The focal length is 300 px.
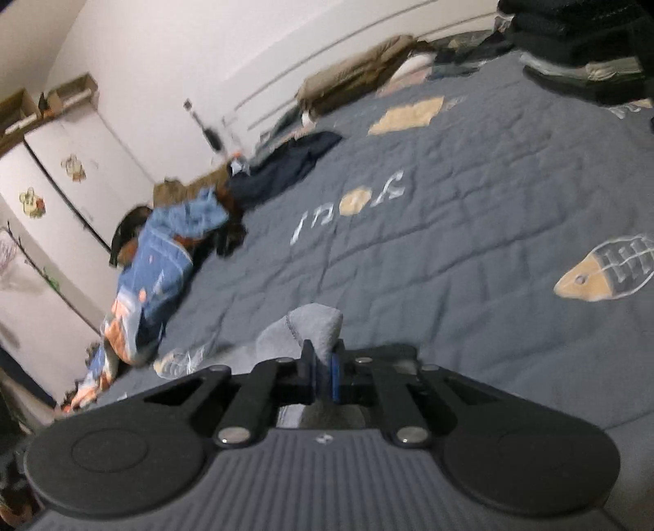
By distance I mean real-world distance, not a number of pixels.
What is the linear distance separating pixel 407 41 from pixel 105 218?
226.9 cm

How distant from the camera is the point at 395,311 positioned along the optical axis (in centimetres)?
27.3

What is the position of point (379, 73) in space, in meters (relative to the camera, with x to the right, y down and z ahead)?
(0.249, -0.890, 1.117)

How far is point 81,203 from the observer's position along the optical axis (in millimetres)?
1666

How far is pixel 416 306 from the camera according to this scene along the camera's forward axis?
0.262m

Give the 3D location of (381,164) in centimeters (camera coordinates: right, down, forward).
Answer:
(10.6, -20.2, 52.6)

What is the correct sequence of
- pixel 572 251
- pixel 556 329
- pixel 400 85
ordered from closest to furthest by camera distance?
pixel 556 329 → pixel 572 251 → pixel 400 85

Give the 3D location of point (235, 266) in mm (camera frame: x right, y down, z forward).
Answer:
(-164, -17, 554)

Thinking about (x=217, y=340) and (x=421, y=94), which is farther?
(x=421, y=94)

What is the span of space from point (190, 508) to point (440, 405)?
6.2 cm

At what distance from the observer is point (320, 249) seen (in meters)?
0.428

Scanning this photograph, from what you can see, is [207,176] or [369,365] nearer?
[369,365]

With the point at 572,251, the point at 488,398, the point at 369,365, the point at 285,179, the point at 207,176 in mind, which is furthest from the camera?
the point at 207,176

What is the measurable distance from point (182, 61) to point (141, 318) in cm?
191.5

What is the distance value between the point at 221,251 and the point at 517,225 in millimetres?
536

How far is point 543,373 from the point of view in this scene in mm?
151

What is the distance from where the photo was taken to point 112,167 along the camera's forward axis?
194.7 cm

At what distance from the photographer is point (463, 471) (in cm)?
4.4

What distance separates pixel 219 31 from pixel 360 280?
192.9 centimetres

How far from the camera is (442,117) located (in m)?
0.548

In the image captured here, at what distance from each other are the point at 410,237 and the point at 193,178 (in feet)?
7.611

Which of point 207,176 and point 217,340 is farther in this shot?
point 207,176

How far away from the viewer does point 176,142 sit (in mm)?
2002
